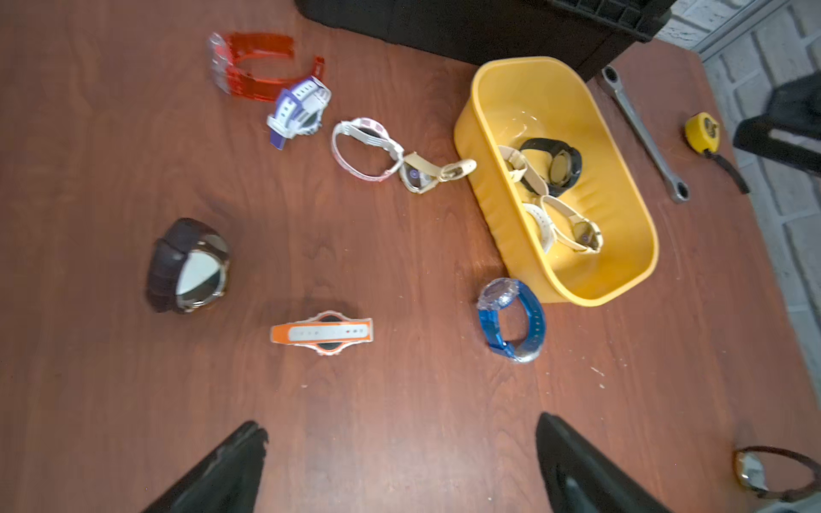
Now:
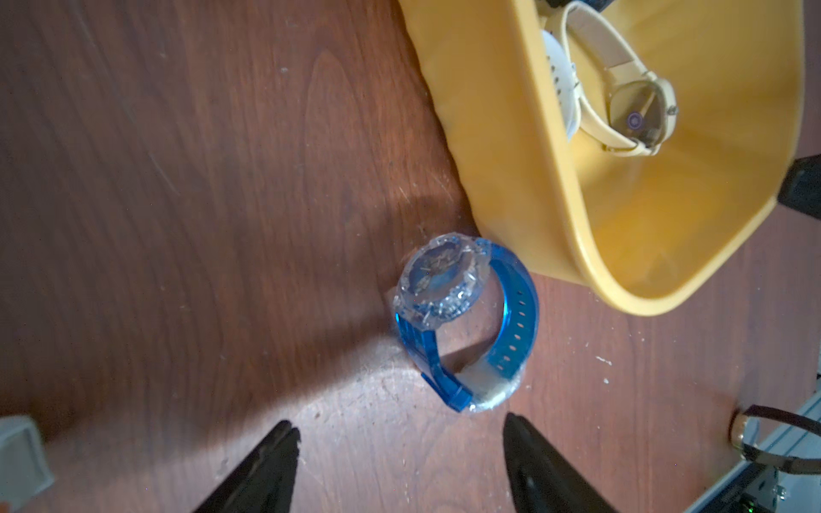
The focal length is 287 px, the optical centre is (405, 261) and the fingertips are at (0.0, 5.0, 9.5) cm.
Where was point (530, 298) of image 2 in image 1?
[540, 310]
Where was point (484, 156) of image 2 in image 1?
[513, 248]
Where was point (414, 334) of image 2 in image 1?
[488, 318]
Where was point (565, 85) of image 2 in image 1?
[546, 223]
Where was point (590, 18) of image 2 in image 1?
[553, 199]
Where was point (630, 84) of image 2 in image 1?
[578, 223]
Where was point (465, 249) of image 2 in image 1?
[507, 280]
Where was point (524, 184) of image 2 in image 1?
[530, 257]
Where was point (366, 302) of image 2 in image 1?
[464, 307]
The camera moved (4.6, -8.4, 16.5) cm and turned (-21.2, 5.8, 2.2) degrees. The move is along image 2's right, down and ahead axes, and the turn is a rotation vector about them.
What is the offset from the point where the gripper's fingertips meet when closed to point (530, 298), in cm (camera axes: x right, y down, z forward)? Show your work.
Match in image 1: (540, 310)
Lens distortion: small
Without the rotation = (540, 310) rotated by (21.2, -5.8, -2.2) degrees = (507, 198)
Disparity in y = 198 - 298 = -100 px
Pixels from centre = 198 - 261 = -63 px
Depth = (focal length * move down - pixels from centre * move ahead) / disparity = (287 * (-8.4) - (-63) * 16.5) / (-100) = (-2410.8 - (-1039.5)) / (-100) = -1371.3 / (-100) = 13.7 cm
Right of the camera = (x - centre x) * depth / focal length = (530 - 405) * 13.7 / 287 = 6.0 cm
Down from the camera = (y - centre y) * depth / focal length = (298 - 261) * 13.7 / 287 = 1.8 cm
From the fingertips = (right, down, depth) - fingertips = (6.0, 1.8, 13.7) - (0.0, 5.0, 9.5) = (6.0, -3.2, 4.2) cm
Between the fingers? no
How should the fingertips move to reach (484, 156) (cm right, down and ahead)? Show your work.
Match in image 1: (513, 248)
Lens distortion: small, but non-square pixels can throw off triangulation
Depth ~ 11.9 cm
Right of the camera ~ 3.3 cm
Down from the camera ~ -4.1 cm
From the fingertips = (right, down, depth) - fingertips = (3.3, -4.1, 11.9) - (0.0, 5.0, 9.5) = (3.3, -9.1, 2.4) cm
Between the fingers? no
